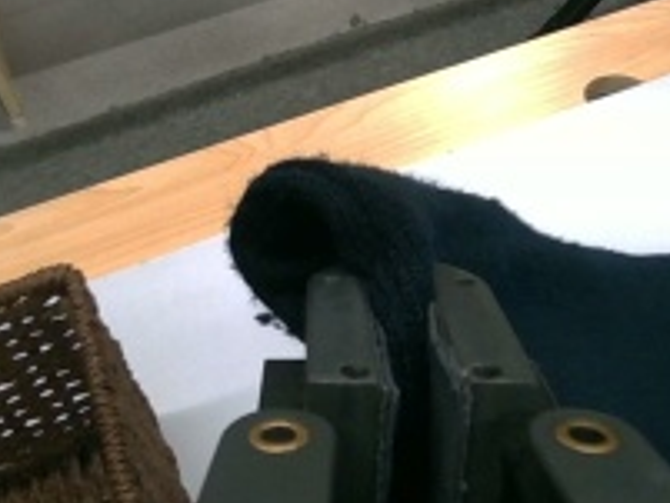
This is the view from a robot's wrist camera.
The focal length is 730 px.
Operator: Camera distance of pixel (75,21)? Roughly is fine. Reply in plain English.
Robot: Along the camera's viewing axis, pixel (75,21) is 168 cm out.
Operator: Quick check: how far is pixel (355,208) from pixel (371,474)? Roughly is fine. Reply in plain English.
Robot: The direct distance between pixel (355,208) and pixel (371,474) works out to 5 cm.
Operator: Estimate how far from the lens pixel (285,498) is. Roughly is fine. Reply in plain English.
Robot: Pixel (285,498) is at a depth of 6 cm.
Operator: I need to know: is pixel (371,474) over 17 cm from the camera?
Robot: nope
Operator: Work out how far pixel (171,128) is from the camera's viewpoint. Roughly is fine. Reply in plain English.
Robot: The camera sees pixel (171,128) at a depth of 143 cm.
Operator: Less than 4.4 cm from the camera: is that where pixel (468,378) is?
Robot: nope
